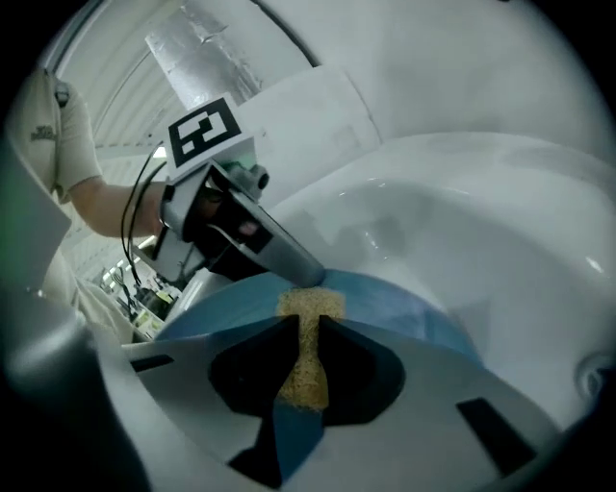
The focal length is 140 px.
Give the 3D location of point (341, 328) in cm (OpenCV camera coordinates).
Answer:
(1.9, 5.0, 8.0)

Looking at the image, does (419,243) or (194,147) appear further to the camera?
(419,243)

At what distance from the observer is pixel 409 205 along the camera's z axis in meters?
0.12

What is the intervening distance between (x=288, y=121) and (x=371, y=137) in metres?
0.19

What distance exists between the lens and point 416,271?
0.13 metres

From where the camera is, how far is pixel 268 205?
0.33 m

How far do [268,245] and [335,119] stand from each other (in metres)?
0.32

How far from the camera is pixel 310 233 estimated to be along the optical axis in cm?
21.2

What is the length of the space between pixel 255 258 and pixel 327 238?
13.0 centimetres

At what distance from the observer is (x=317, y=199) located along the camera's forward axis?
0.21 m

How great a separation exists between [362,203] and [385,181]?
0.04 metres

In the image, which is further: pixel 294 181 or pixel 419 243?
pixel 294 181

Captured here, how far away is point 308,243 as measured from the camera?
0.700ft

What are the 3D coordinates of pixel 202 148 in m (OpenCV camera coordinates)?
(-0.072, -0.066, 0.074)

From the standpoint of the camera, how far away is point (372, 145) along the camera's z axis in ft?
0.93

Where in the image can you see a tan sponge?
[307, 352]

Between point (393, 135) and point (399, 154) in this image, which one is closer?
point (399, 154)

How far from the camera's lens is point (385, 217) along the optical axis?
0.537 ft
